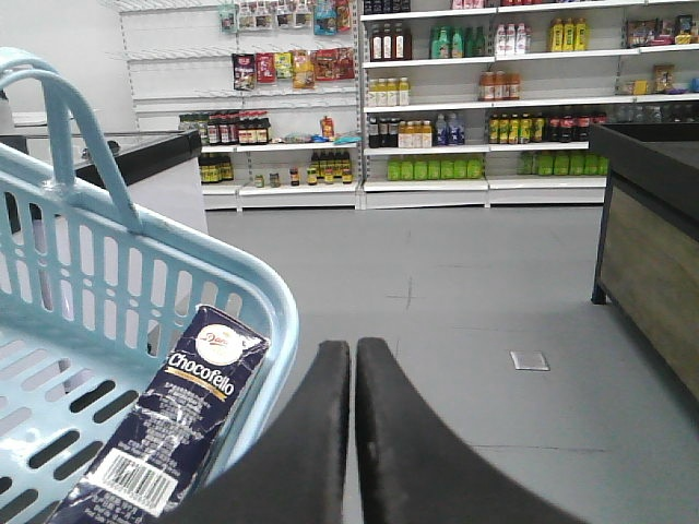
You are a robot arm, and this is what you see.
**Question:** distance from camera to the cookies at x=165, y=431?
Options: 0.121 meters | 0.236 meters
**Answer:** 0.236 meters

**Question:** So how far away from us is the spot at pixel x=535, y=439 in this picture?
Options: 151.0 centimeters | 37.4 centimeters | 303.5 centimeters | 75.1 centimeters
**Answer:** 151.0 centimeters

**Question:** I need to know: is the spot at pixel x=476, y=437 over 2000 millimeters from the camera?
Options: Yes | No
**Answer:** No

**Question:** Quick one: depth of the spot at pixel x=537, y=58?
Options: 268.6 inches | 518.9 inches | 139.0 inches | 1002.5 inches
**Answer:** 139.0 inches

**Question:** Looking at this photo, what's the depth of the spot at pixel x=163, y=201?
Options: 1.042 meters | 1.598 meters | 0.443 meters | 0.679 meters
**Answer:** 1.598 meters

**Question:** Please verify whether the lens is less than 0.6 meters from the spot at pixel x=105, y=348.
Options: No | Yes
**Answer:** Yes

